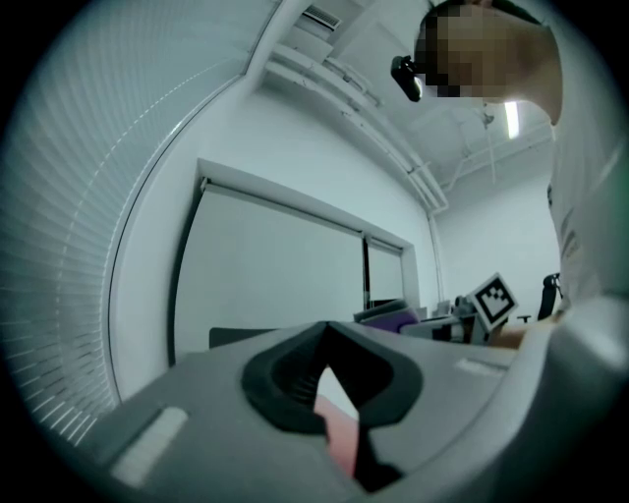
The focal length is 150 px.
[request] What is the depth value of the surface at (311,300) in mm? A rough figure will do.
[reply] Maybe 1022 mm.
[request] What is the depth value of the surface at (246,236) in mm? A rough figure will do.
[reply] Maybe 875 mm.
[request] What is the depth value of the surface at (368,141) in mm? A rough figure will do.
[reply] Maybe 1842 mm.
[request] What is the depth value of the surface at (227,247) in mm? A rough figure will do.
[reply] Maybe 796 mm.
